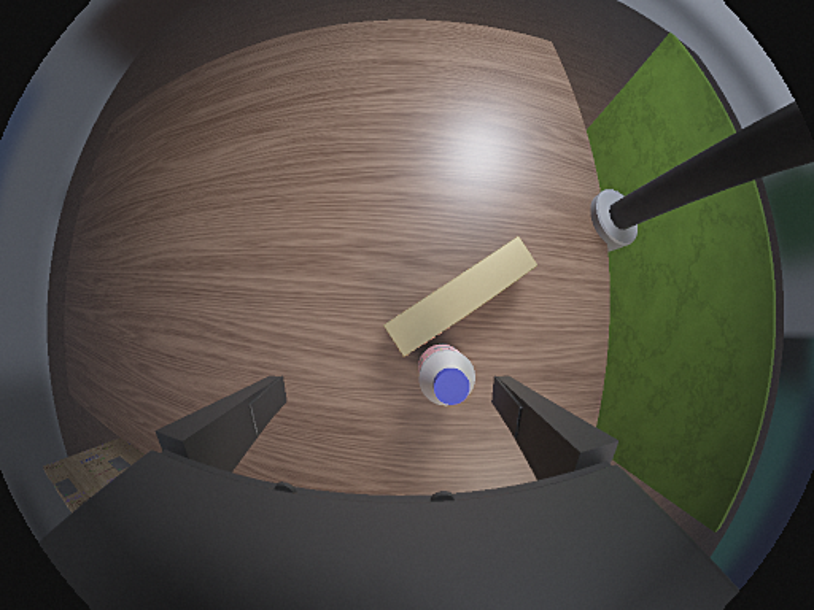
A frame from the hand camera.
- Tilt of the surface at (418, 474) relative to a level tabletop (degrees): 0°
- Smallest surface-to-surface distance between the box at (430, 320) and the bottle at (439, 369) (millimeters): 10 mm
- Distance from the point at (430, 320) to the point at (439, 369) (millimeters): 63 mm
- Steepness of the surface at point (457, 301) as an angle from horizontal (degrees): 0°
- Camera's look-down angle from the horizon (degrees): 87°
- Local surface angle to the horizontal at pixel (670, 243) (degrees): 90°
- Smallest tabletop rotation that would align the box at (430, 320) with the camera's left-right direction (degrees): 33°
